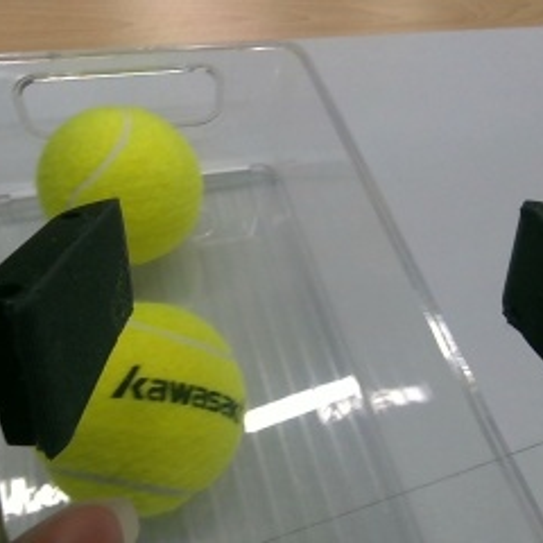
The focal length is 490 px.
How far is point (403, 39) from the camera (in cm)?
37.6
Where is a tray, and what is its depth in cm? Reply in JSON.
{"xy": [292, 268], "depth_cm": 24.1}
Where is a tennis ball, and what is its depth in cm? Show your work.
Location: (116, 154)
Edges: (50, 136), (198, 218)
Size in pixels = √((198 − 50)² + (218 − 136)²) = 169 px
Real size ≈ 6.4 cm
Depth = focal length × real size / size in pixels = 490 × 6.4 / 169 = 18.6 cm
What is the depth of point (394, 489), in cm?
19.2
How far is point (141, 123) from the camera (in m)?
0.189
